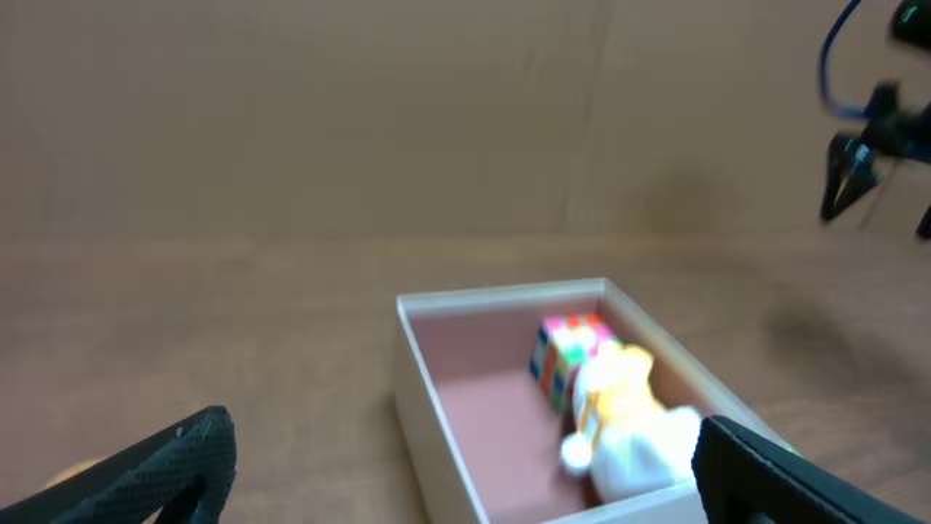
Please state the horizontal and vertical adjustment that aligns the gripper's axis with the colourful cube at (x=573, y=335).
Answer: Right 8.9 cm / down 15.1 cm.
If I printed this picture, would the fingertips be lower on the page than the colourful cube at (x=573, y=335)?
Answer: Yes.
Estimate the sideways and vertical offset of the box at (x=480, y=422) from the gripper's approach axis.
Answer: Right 1.2 cm / down 20.0 cm.
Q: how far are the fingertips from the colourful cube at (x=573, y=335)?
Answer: 30.7 cm.
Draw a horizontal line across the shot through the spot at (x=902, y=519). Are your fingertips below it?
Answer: No.
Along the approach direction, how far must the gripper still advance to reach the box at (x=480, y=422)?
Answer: 20.4 cm.
